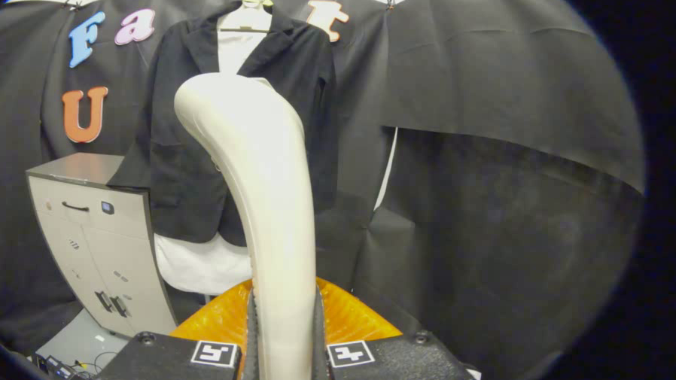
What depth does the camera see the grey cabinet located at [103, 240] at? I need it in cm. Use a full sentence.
Along the camera's viewing axis, the grey cabinet located at [103, 240] is 42.6 cm out.
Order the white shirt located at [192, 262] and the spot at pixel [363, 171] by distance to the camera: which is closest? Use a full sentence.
Checking the white shirt located at [192, 262] against the spot at pixel [363, 171], the one with less depth is the white shirt located at [192, 262].
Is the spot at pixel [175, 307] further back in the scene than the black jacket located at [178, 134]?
yes
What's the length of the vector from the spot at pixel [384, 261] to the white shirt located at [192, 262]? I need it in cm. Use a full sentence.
Going straight from the spot at pixel [384, 261] to the white shirt located at [192, 262] covers 81.6 cm.
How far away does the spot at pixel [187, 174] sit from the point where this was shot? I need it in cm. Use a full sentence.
In this image, the depth of the spot at pixel [187, 174] is roughly 43.4 cm.
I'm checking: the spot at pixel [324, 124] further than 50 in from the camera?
no
